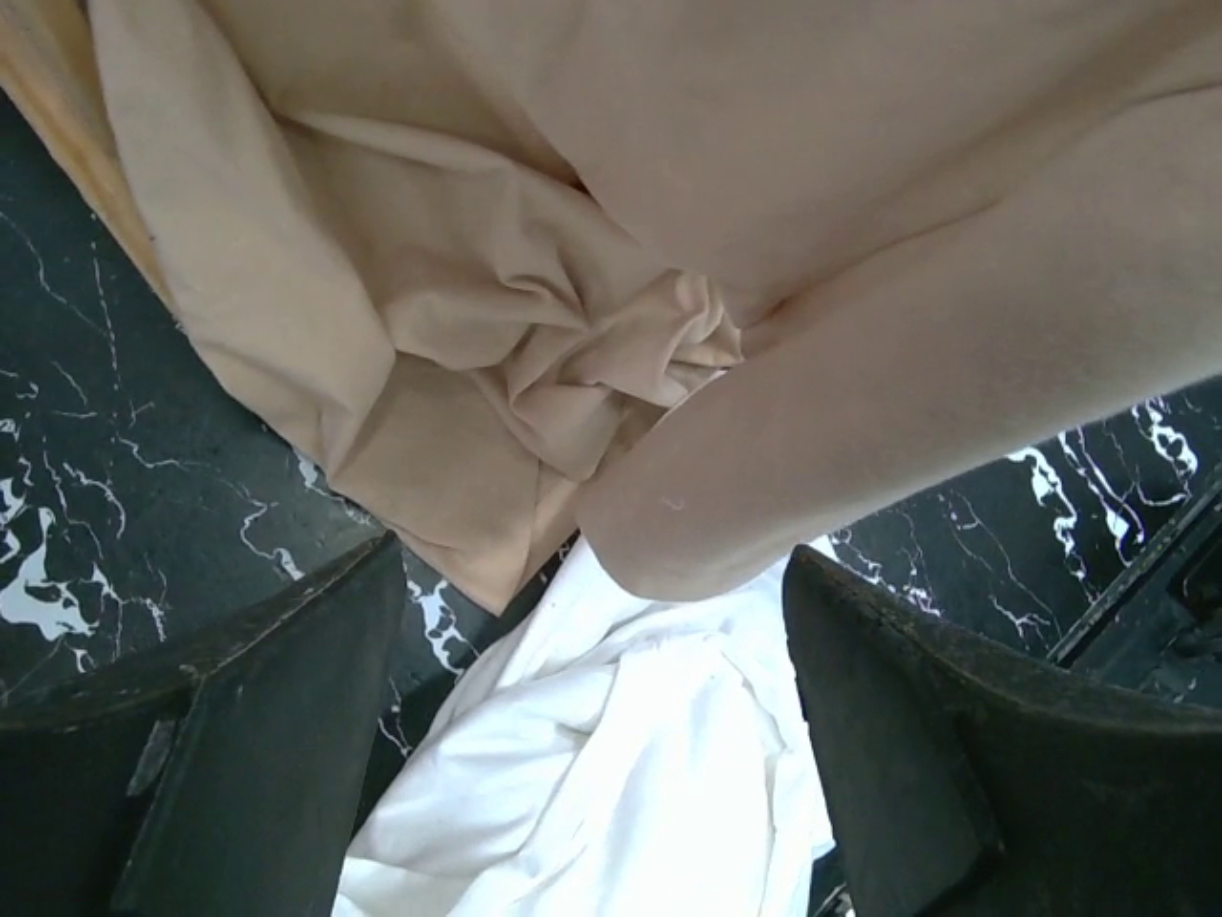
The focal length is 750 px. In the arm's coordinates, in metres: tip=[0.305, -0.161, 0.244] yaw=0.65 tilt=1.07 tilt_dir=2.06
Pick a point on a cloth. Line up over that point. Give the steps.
Cloth: pixel (617, 763)
Spot straight below the gripper: (463, 582)
Error right in the image ≈ 0.060 m
Error up in the image ≈ -0.076 m
Image right, in the arm's axes = (cos(yaw), sin(yaw)) = (cos(0.65), sin(0.65)) = (0.796, 0.605)
Image up, in the arm's axes = (-sin(yaw), cos(yaw)) = (-0.605, 0.796)
Move = error right × image right + error up × image up = 0.060 × (0.796, 0.605) + (-0.076) × (-0.605, 0.796) = (0.094, -0.024) m
New position = tip + move = (0.305, -0.161) + (0.094, -0.024) = (0.399, -0.185) m
Distance to move = √(0.094² + (-0.024)²) = 0.097 m
Lined up before moving (within 0.02 m)? 0.097 ≥ 0.02, so no
